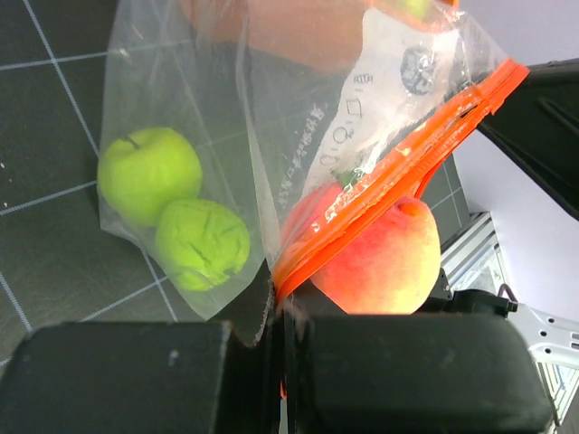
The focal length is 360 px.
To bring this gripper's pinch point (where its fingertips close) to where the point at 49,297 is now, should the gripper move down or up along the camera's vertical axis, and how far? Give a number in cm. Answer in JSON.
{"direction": "down", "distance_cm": 4.8}

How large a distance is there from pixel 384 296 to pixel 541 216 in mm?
678

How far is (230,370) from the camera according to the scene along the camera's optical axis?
1.55 inches

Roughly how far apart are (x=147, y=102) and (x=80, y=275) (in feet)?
0.531

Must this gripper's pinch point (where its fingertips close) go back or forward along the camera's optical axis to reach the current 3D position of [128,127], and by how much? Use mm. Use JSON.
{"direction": "forward", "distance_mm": 158}

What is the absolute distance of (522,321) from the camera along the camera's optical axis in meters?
0.415

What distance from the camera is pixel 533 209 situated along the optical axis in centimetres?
65.9

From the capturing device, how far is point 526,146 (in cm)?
15.7

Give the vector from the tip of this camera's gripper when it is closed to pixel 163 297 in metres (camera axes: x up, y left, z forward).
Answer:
(-0.059, 0.121, 0.197)

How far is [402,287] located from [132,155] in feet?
0.766

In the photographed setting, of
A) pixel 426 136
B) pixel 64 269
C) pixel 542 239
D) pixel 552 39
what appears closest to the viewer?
pixel 426 136

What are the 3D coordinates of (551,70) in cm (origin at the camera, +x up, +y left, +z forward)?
(6.0, -10.5, 14.1)

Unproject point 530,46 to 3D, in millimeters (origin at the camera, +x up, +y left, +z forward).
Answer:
(273, -379, 555)

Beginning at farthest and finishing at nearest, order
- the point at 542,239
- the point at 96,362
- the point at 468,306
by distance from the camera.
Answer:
the point at 542,239, the point at 468,306, the point at 96,362

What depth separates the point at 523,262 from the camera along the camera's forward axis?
0.716 metres

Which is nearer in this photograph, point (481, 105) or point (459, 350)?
point (459, 350)

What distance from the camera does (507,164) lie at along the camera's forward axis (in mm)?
657

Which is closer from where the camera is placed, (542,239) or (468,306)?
(468,306)

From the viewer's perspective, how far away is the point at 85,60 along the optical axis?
0.317 metres

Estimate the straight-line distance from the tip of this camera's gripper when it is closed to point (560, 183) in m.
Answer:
0.126

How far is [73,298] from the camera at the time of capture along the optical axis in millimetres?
303

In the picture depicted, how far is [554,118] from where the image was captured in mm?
147

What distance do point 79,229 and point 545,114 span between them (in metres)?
0.337

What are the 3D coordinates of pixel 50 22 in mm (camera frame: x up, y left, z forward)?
(170, 207, 303)

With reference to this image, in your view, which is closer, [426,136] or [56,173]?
[426,136]

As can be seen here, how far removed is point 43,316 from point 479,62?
1.134ft

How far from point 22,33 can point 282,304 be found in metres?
0.344
